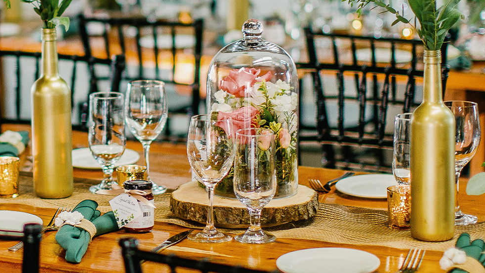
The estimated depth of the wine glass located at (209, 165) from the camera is 167.2 cm.
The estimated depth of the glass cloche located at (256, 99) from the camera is 175.8 cm.
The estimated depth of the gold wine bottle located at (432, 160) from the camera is 162.1 cm.
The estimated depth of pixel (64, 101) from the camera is 186.8 cm.
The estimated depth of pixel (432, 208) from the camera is 163.7 cm.
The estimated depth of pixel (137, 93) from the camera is 198.1 cm.
